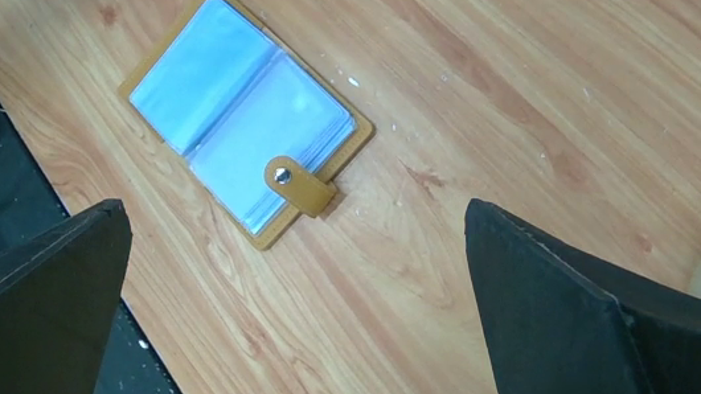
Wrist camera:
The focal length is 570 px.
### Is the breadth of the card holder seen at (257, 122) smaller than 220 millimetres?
yes

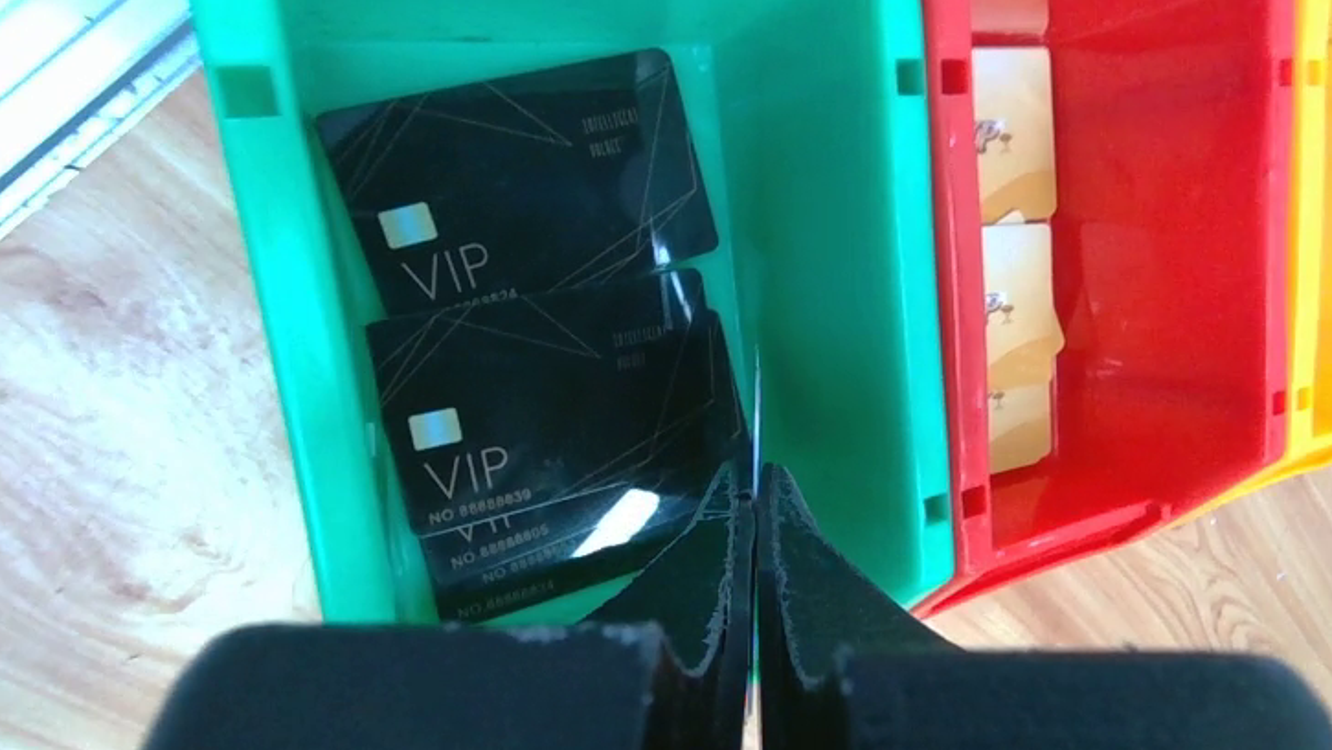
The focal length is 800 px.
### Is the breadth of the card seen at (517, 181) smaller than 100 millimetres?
yes

